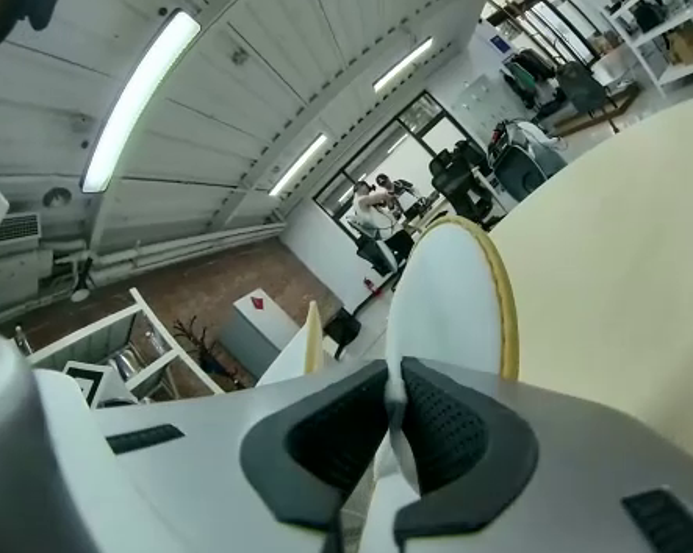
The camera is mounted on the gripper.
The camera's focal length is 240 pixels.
point 332,33 depth (from camera):
1.81 m
point 349,52 depth (from camera):
2.26 m
point 338,42 depth (from camera):
2.00 m
point 246,364 depth (from camera):
2.65 m
point 473,199 depth (from camera):
2.20 m
point 359,144 depth (from camera):
4.29 m
depth reading for point 194,196:
2.74 m
